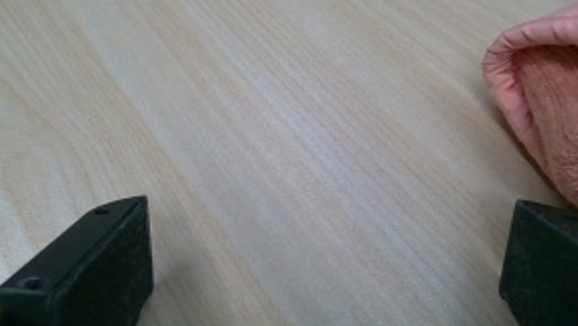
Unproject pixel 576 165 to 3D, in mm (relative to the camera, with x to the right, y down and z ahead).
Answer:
(56, 0, 86)

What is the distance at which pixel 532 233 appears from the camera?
3.12 inches

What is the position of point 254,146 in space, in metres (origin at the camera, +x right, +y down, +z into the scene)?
(-0.009, -0.004, 0.121)

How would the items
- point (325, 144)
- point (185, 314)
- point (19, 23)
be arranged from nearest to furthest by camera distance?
point (185, 314), point (325, 144), point (19, 23)

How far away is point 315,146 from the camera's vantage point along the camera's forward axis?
4.75 inches

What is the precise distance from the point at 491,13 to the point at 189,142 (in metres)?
0.109

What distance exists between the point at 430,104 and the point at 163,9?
9.2cm

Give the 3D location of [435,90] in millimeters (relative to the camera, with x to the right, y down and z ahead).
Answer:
(43, -21, 132)

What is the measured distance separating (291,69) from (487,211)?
0.225 feet

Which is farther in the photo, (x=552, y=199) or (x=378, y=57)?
(x=378, y=57)

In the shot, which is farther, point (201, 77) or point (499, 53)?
point (201, 77)

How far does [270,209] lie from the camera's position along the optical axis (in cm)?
11.1

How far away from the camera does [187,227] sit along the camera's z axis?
0.108 meters

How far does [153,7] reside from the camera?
0.492ft

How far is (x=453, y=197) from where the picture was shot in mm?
113

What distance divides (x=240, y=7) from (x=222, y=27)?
11 mm

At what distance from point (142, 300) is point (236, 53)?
8.0cm

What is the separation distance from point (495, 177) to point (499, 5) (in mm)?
70

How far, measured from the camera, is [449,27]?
0.479 feet

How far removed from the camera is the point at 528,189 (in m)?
0.114

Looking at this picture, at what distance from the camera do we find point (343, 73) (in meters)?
0.135

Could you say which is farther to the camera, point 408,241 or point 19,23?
point 19,23

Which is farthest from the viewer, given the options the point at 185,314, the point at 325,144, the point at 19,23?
the point at 19,23
